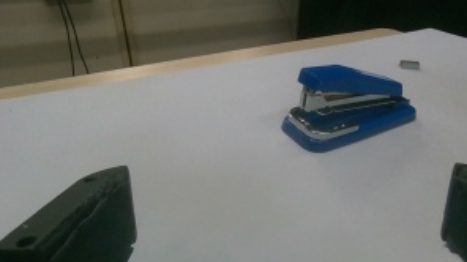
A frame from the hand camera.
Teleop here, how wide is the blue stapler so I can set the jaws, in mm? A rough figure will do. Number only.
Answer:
68
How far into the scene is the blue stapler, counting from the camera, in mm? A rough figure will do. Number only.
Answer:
309
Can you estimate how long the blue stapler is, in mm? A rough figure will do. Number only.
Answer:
110
